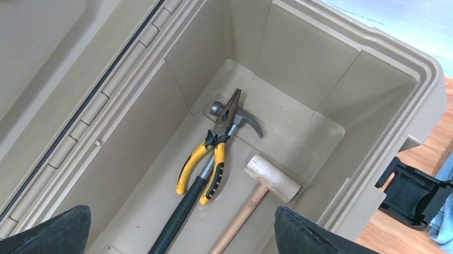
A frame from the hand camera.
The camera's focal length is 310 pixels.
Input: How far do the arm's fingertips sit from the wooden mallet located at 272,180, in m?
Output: My estimate: 0.274 m.
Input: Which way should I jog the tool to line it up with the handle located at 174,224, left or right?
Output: Looks like left.
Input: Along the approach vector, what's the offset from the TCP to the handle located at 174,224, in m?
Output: 0.137 m.
